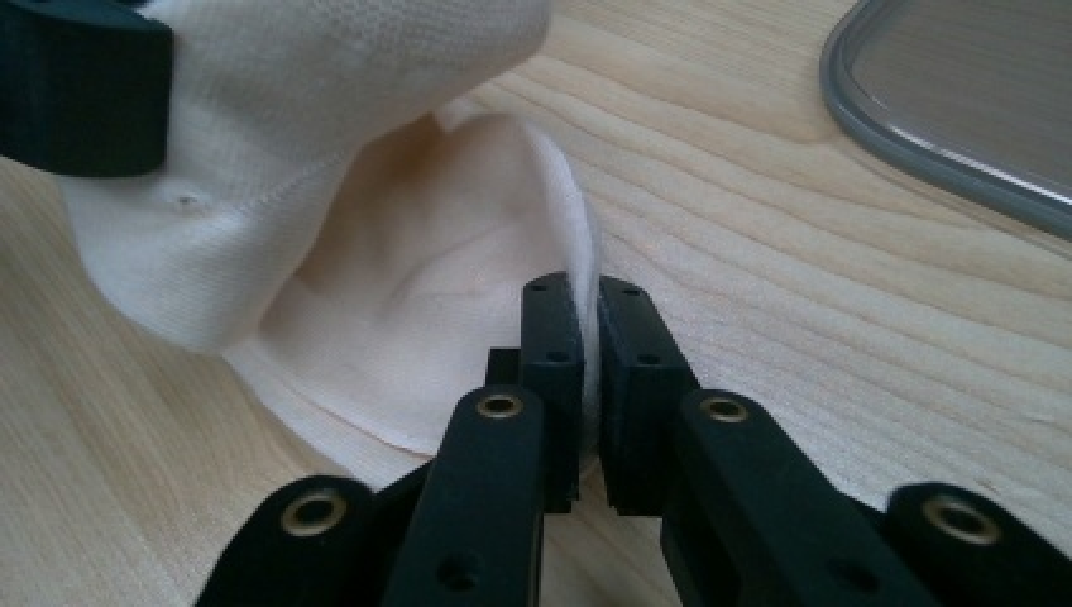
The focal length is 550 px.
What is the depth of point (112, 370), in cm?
12.8
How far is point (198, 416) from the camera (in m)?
0.12
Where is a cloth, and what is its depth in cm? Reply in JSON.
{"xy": [355, 309], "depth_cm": 11.2}
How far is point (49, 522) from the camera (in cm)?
11.0
